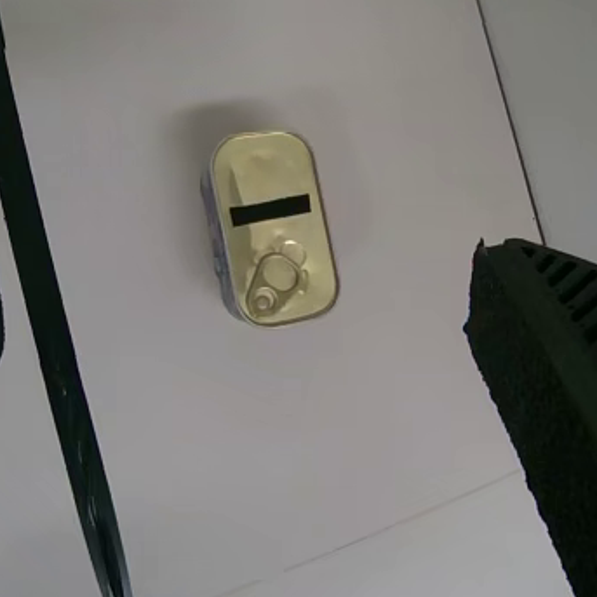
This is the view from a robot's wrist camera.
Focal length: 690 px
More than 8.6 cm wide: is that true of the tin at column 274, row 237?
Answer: no
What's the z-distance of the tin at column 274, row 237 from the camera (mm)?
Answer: about 350 mm
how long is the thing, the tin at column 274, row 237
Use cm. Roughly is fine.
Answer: about 10 cm
